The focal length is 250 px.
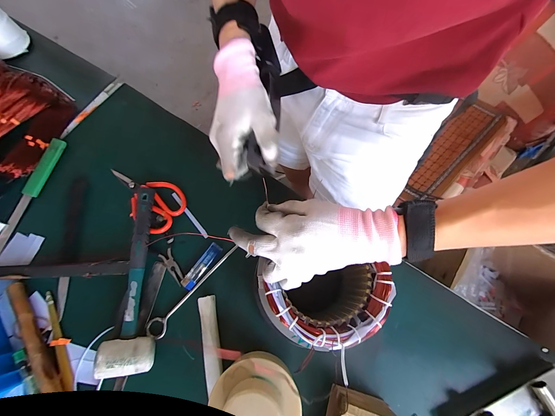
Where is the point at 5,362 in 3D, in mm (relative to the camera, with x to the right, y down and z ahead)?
(-394, 224, 361)

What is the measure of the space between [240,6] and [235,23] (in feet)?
0.072

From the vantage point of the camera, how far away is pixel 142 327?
398 mm

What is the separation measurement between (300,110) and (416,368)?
1.486 feet

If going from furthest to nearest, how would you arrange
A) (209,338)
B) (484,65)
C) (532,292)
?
(532,292), (209,338), (484,65)

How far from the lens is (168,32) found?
1671 millimetres

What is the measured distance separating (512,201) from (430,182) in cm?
55.1

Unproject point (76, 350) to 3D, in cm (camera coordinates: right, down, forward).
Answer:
(-31.3, 22.2, 39.0)

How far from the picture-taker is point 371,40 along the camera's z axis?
19.4 cm

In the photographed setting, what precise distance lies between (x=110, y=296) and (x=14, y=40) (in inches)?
23.59

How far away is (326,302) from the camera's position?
39.9cm

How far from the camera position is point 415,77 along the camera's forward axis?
0.273 meters

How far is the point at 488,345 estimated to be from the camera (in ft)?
1.339

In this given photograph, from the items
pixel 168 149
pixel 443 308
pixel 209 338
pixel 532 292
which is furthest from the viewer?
pixel 532 292

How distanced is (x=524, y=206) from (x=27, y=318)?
63.0 centimetres

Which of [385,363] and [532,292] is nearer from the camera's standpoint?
[385,363]

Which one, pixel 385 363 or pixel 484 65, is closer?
pixel 484 65

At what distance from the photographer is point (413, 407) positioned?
0.379 meters

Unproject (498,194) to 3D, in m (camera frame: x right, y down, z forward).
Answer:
(0.186, -0.011, 0.210)

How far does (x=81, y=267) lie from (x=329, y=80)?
460 mm

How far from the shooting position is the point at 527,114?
683 millimetres

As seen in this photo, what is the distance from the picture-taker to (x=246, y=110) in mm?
270
